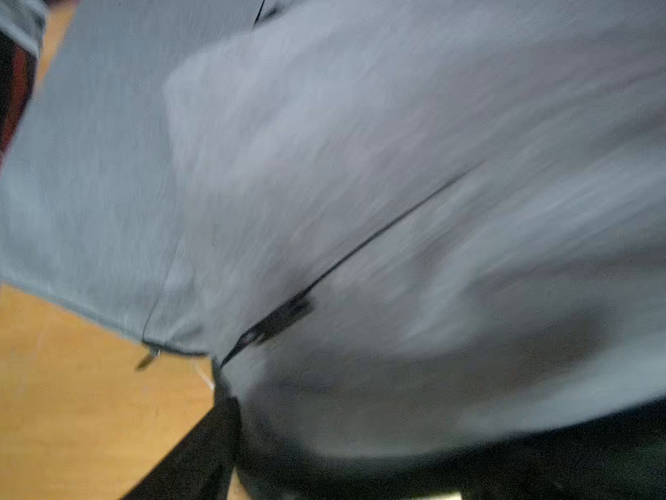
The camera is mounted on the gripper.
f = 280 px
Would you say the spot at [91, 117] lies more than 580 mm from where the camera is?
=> nope
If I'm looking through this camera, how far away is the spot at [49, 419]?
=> About 24.6 cm from the camera.
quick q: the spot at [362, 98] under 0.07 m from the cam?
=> nope
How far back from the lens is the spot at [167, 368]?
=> 22.8 cm or so.
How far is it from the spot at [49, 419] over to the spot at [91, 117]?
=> ~25.7 cm
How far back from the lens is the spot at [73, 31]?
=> 28.6 cm from the camera.
